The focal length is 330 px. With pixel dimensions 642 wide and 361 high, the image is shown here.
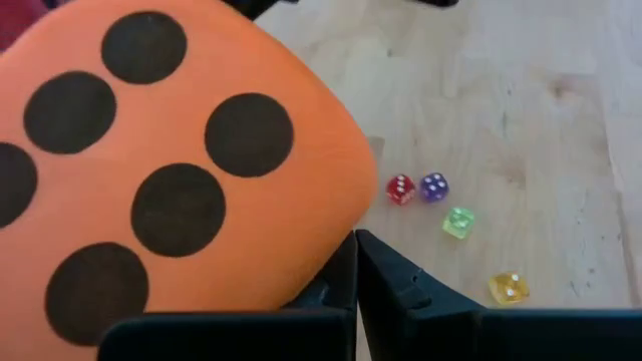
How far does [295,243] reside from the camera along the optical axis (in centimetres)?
7.9

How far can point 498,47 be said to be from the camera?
257mm

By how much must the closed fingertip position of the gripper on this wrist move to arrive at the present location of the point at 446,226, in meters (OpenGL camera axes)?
(0.063, -0.006, -0.082)

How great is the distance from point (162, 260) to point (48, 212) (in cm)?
2.9

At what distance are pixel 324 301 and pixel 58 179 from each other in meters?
0.069

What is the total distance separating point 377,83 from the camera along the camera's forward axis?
0.264 meters

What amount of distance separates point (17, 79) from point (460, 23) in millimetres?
302

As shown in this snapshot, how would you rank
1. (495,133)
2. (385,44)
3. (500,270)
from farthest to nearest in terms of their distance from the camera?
(385,44), (495,133), (500,270)

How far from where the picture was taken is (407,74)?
0.862 feet

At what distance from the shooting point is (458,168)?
209 millimetres

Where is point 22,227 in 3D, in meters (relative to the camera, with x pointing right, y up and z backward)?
(-0.069, -0.010, -0.074)

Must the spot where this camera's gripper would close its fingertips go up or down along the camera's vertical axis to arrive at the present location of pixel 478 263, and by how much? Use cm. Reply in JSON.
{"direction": "down", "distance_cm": 2.4}

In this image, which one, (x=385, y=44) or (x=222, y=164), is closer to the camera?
(x=222, y=164)

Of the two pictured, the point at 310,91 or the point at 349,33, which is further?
the point at 349,33

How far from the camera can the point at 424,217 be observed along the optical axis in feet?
0.647

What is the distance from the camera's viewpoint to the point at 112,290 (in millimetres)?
74

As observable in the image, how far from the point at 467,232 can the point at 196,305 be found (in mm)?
160

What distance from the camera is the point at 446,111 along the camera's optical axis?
0.773ft

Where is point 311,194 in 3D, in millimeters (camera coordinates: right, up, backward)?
(-3, -2, -81)

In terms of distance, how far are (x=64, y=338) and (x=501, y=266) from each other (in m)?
0.185

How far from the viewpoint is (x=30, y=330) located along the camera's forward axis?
0.227 feet

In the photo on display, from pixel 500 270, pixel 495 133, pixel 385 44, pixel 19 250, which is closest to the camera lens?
pixel 19 250

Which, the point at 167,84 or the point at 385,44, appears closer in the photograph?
the point at 167,84

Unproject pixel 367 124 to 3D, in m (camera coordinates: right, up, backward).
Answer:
(0.033, 0.045, -0.245)

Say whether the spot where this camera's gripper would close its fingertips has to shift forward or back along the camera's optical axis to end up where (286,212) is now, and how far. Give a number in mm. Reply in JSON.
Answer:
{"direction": "back", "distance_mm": 31}

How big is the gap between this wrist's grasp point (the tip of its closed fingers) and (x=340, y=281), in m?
0.040
